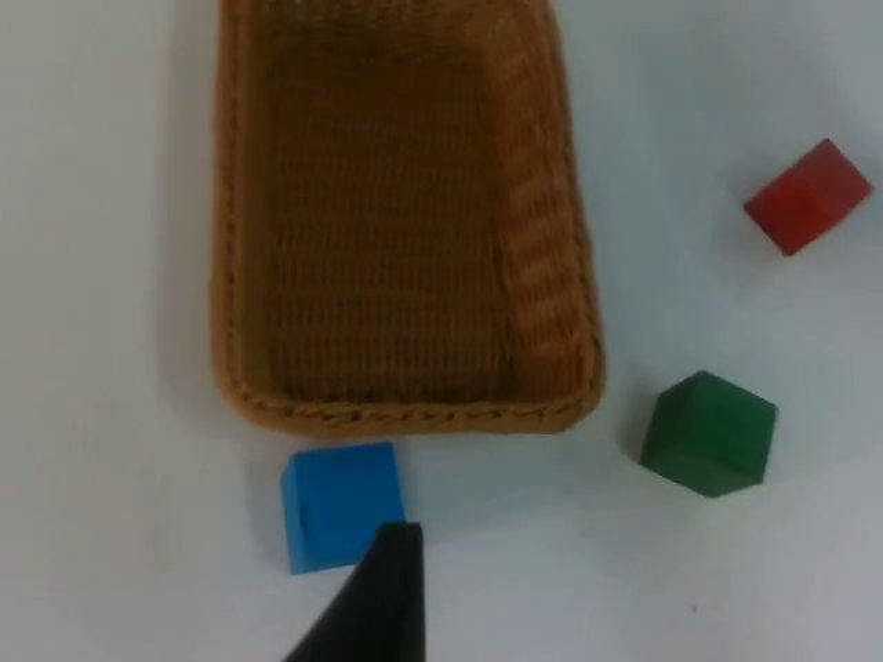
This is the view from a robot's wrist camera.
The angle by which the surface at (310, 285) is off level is 4°.
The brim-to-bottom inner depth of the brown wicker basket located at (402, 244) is 0.057 meters.
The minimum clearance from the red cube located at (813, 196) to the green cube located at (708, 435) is 0.145 meters.
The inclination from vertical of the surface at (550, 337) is 18°.
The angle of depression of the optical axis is 62°.
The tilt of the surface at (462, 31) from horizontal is 68°.
